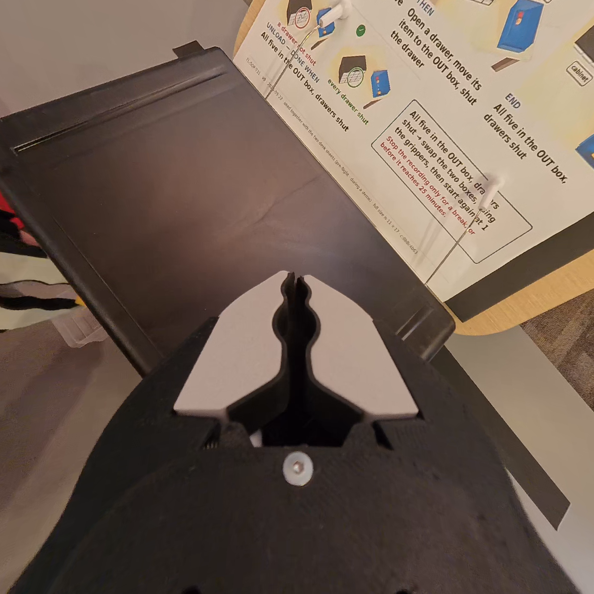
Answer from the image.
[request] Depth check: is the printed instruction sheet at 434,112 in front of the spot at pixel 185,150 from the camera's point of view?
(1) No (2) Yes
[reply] 1
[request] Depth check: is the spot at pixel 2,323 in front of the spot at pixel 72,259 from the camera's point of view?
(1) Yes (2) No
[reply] 2
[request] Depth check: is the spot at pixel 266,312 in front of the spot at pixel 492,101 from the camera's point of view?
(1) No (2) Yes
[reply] 2
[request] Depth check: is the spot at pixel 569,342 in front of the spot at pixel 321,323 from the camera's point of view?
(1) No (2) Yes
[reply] 1
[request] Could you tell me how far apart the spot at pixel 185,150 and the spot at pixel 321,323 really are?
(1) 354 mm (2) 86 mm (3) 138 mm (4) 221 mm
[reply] 3
